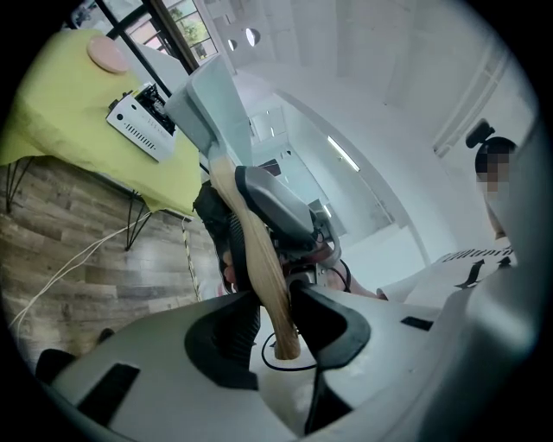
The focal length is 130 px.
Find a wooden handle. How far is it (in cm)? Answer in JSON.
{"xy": [257, 251], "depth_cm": 8.7}
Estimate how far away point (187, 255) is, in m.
1.36
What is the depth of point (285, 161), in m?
4.01
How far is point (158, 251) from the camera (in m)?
0.99
